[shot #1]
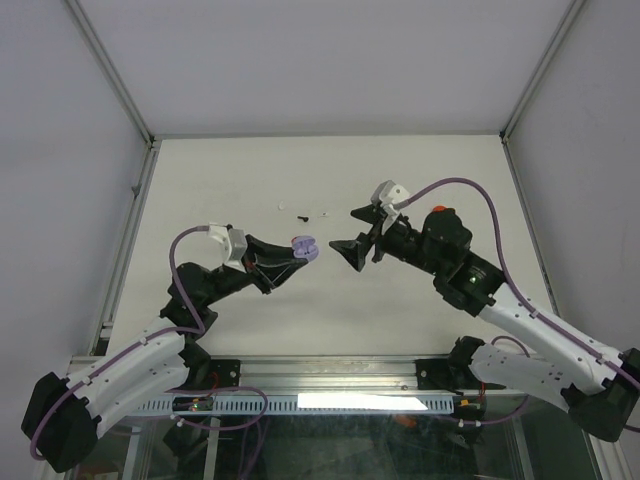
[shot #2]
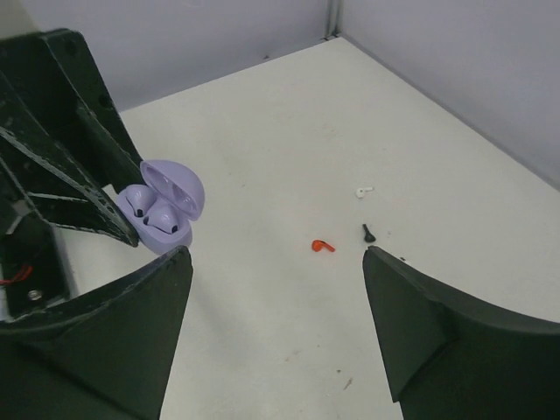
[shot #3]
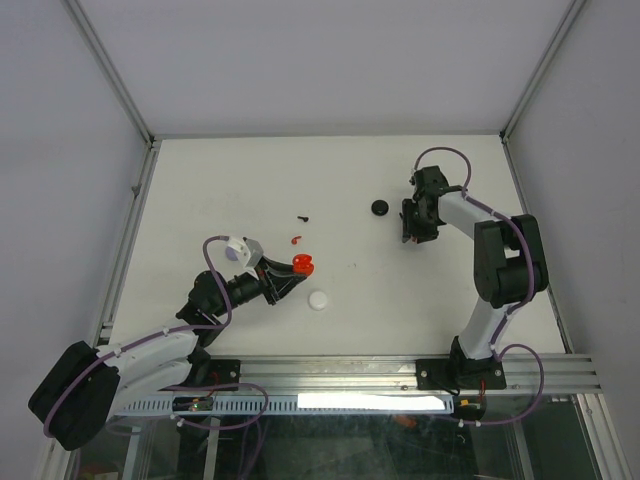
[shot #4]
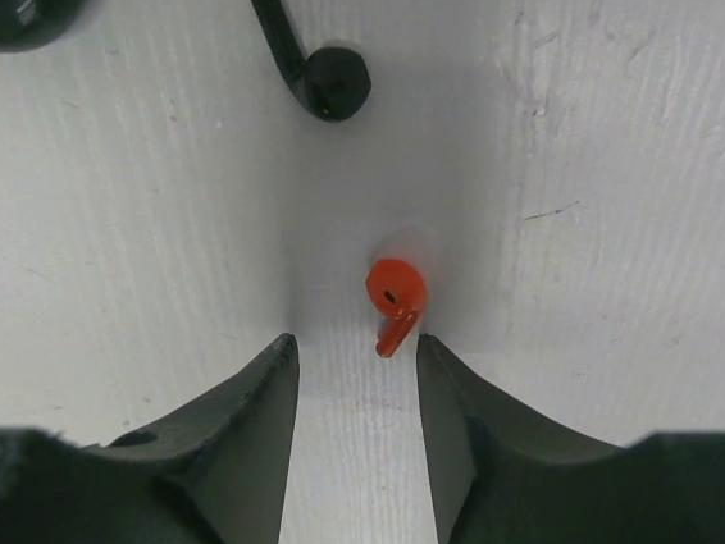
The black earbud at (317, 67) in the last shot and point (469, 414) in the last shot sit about 7.9 cm from each other.
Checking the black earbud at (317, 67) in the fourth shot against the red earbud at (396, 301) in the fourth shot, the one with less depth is the black earbud.
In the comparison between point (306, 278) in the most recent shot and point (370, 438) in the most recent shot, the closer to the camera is point (306, 278) in the most recent shot.
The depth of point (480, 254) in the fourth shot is 13.5 cm.
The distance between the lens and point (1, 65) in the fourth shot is 12.3 cm.
